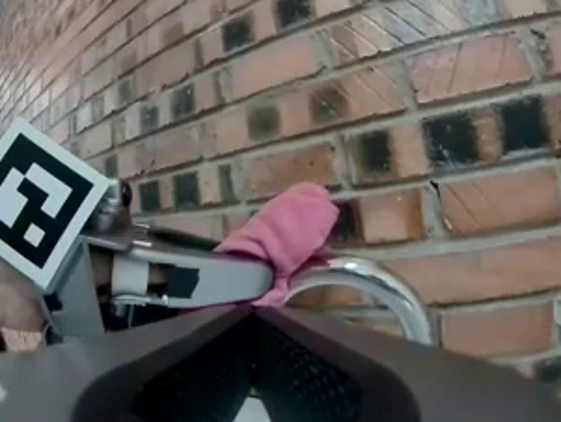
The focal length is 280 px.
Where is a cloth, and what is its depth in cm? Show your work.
Location: (286, 225)
Opposite edges: (260, 210), (306, 264)
Apparent size = √((306 − 260)² + (264 − 210)²) = 71 px
Actual size ≈ 5.1 cm
Distance = focal length × actual size ÷ apparent size = 280 × 5.1 ÷ 71 = 20.1 cm
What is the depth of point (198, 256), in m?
0.161
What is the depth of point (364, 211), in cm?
25.9
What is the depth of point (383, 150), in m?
0.250
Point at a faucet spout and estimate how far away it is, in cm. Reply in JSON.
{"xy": [383, 288], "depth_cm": 17.3}
